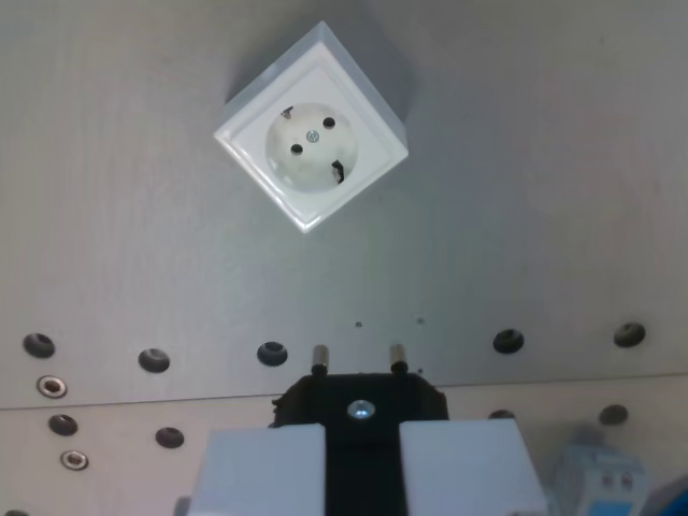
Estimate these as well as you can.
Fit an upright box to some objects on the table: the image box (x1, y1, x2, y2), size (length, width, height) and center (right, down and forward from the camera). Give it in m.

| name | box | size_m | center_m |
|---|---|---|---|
| white power socket | [215, 22, 407, 232] | [0.061, 0.061, 0.053] | [-0.013, -0.062, 0.302] |

